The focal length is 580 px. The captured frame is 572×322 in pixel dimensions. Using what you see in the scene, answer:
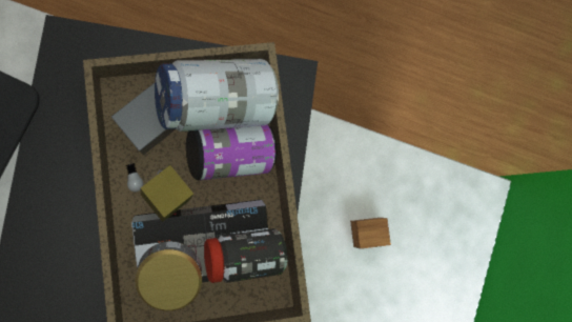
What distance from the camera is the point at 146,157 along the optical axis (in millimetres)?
833

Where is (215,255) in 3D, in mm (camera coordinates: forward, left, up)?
(724, 88, -116)

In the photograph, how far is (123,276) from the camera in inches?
32.13

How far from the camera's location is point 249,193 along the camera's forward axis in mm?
853

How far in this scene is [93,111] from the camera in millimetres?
756

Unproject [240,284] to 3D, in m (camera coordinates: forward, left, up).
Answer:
(0.842, 0.066, -0.176)

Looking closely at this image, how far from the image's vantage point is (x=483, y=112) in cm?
172.8

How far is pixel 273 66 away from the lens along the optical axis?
80.0cm

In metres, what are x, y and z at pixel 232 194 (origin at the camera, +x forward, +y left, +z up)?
(0.849, 0.078, -0.048)

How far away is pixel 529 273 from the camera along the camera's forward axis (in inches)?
31.70

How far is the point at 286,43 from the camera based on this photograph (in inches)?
64.88

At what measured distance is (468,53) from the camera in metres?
1.735
